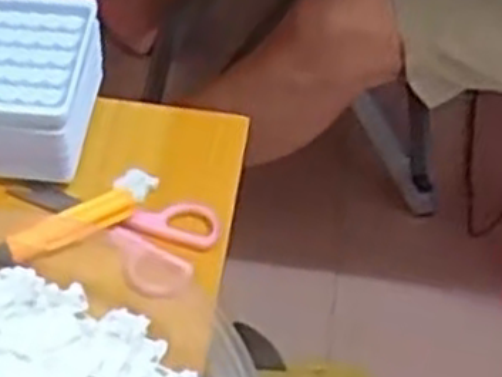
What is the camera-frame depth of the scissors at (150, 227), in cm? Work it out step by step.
Edges: (8, 187), (195, 268)
Real size parallel to the image plane: about 10.7 cm
Size in the image = sqrt((195 - 8)^2 + (268 - 187)^2) = 204 px
Focal length: about 1020 px
Distance = focal length * real size / size in the image = 1020 * 10.7 / 204 = 53.5 cm
